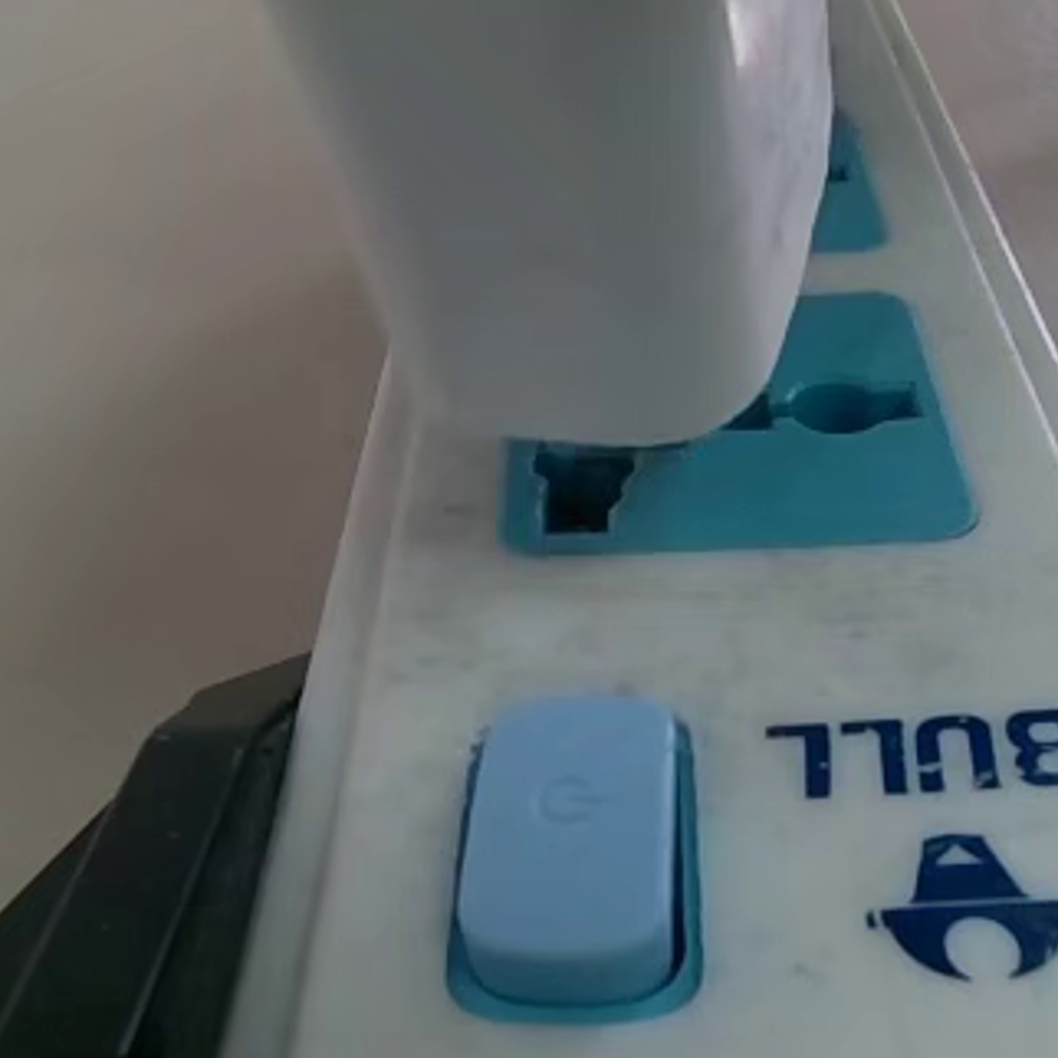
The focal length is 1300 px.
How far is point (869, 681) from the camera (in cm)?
7.7
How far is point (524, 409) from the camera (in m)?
0.075
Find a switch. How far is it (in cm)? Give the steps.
Position in the image: (573, 852)
Endpoints: (463, 848), (680, 855)
Span in pixels = √((680 − 463)² + (855 − 848)²) = 217 px
True span ≈ 1.1 cm
Distance from the camera = focal length × true span / span in pixels = 1300 × 1.1 / 217 = 6.6 cm
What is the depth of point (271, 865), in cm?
7.0
